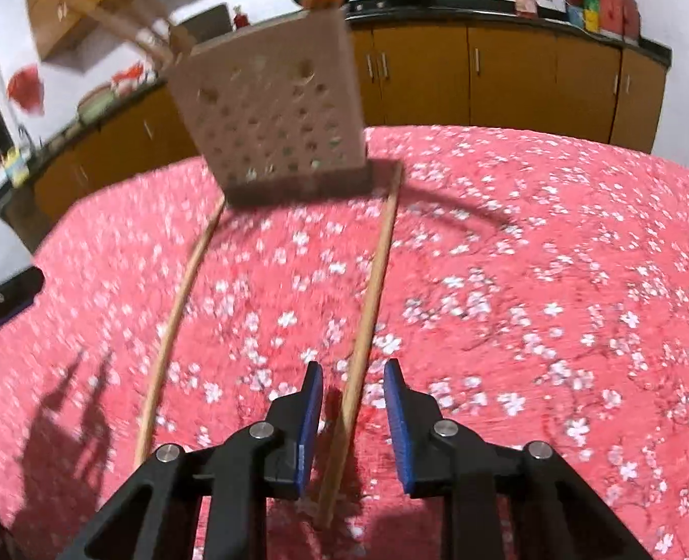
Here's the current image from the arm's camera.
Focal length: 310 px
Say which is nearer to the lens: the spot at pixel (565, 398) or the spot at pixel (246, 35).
spot at pixel (565, 398)
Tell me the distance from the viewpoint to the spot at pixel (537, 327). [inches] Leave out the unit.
5.4
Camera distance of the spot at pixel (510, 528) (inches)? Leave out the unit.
3.1
